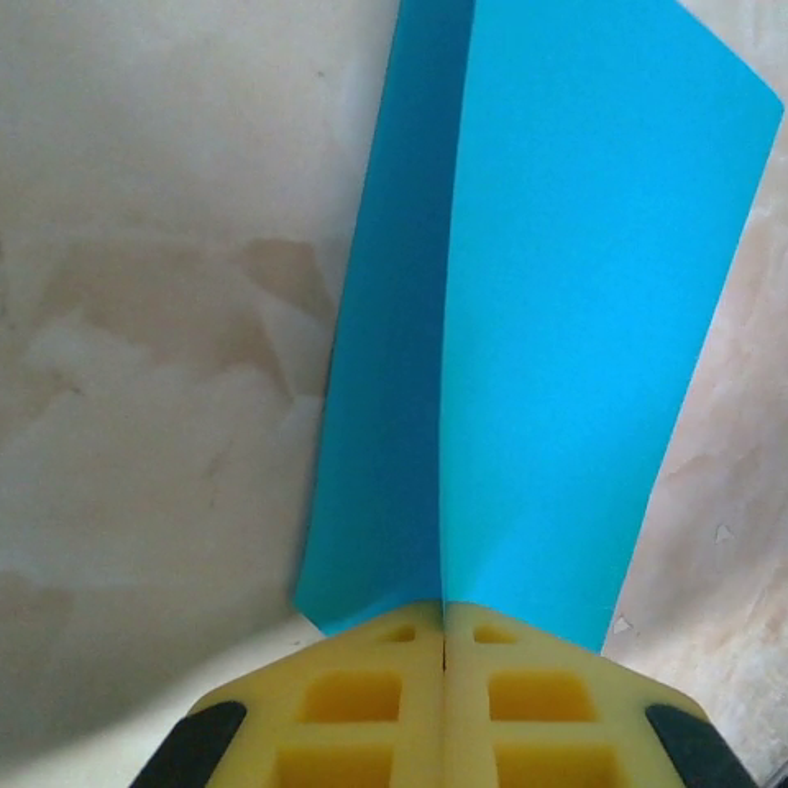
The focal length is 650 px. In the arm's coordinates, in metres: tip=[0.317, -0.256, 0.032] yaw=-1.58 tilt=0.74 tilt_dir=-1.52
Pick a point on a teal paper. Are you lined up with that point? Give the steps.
Teal paper: at (536, 274)
Going straight down, the gripper lands at: (373, 577)
Error right in the picture: about 0.031 m
Error up in the picture: about 0.046 m
Picture right, in the arm's axes = (cos(yaw), sin(yaw)) = (cos(-1.58), sin(-1.58)) = (-0.009, -1.000)
Picture up, in the arm's axes = (-sin(yaw), cos(yaw)) = (1.000, -0.009)
Move = error right * picture right + error up * picture up = 0.031 * (-0.009, -1.000) + 0.046 * (1.000, -0.009) = (0.046, -0.031) m
Target = tip + move = (0.317, -0.256) + (0.046, -0.031) = (0.363, -0.287) m
Distance to move = sqrt(0.046^2 + (-0.031)^2) = 0.055 m
Lined up (within 0.02 m)? 0.055 >= 0.02, so no
